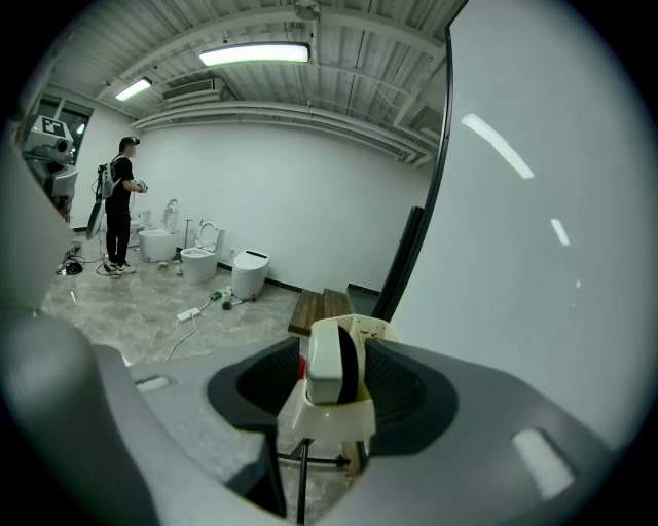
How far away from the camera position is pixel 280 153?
2.01 m

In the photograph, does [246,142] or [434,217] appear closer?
[434,217]

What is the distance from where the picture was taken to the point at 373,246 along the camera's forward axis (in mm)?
2366

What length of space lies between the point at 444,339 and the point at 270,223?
2.45 meters

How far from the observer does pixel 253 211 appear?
2.18m

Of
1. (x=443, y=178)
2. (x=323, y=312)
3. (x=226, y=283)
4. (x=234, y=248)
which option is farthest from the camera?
(x=234, y=248)

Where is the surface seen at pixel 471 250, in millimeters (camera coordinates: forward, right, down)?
(104, 119, -12)

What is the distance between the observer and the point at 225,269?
236.0 centimetres

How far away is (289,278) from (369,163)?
7.234 feet

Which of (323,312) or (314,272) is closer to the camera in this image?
(323,312)

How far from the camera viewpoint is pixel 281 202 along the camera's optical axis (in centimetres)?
217.7

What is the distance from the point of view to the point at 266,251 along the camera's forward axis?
7.656 feet

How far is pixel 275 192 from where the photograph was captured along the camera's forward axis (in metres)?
2.14

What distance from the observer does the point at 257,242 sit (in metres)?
2.30

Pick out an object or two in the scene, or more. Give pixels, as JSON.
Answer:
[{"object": "eraser", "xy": [331, 362]}, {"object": "cream holder", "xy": [333, 419]}]

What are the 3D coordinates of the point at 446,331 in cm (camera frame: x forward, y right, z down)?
(10.7, 9.9, 5.7)

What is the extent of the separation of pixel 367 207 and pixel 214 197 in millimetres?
2484

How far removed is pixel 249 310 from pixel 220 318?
13.86 inches
